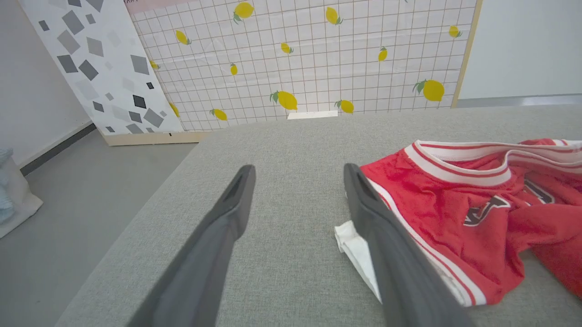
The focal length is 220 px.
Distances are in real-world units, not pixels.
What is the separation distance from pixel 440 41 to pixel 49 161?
2246 millimetres

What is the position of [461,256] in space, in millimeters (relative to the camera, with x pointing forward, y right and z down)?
(185, 148, 88)

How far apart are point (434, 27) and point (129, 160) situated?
5.086 feet

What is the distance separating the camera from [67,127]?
1.466m

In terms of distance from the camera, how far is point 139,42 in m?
0.918

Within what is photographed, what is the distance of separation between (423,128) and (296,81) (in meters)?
0.652

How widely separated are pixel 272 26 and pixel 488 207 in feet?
2.798

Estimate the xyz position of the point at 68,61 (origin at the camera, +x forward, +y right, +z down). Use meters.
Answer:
(1.017, -1.066, -0.451)

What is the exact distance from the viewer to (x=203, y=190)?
1.109 ft

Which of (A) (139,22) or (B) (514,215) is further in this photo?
(A) (139,22)

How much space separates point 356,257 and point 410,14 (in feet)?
2.808

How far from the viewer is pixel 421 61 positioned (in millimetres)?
815

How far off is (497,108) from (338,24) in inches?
23.11

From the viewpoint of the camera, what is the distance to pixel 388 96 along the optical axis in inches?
35.99

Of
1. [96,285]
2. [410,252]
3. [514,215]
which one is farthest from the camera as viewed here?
[96,285]

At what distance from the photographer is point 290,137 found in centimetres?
41.4

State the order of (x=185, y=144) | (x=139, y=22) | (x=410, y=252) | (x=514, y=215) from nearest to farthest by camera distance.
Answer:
(x=410, y=252) → (x=514, y=215) → (x=139, y=22) → (x=185, y=144)

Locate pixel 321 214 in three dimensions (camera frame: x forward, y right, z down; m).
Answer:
(0.260, 0.038, 0.070)

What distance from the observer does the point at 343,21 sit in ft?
2.551

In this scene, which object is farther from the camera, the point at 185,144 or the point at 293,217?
the point at 185,144

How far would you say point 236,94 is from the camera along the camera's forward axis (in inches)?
39.69

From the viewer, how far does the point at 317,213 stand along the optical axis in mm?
261
